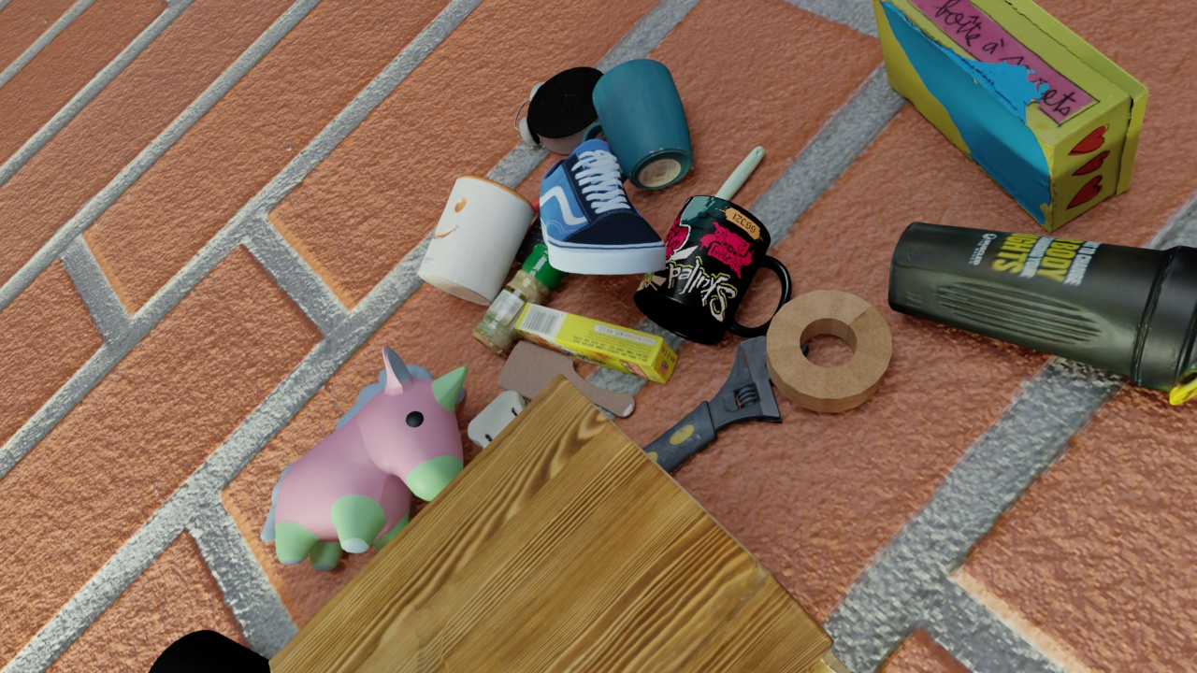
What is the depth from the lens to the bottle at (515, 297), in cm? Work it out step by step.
Edges: (546, 247), (478, 341)
Real size across the line of sight ≈ 11.0 cm
Apparent size = √((546 − 478)² + (341 − 247)²) = 116 px
Focal length ≈ 860 px
Depth = focal length × real size ÷ apparent size = 860 × 11.0 ÷ 116 = 81.6 cm
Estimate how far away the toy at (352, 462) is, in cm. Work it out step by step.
Edges: (454, 370), (298, 563)
Real size across the line of sight ≈ 22.2 cm
Apparent size = √((454 − 298)² + (563 − 370)²) = 248 px
Depth = focal length × real size ÷ apparent size = 860 × 22.2 ÷ 248 = 77.0 cm
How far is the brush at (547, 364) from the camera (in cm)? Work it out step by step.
Edges: (505, 361), (634, 408)
Real size across the line of sight ≈ 12.4 cm
Apparent size = √((634 − 505)² + (408 − 361)²) = 137 px
Depth = focal length × real size ÷ apparent size = 860 × 12.4 ÷ 137 = 77.8 cm
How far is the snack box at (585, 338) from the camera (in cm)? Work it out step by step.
Edges: (518, 317), (674, 364)
Real size across the line of sight ≈ 14.5 cm
Apparent size = √((674 − 518)² + (364 − 317)²) = 163 px
Depth = focal length × real size ÷ apparent size = 860 × 14.5 ÷ 163 = 76.5 cm
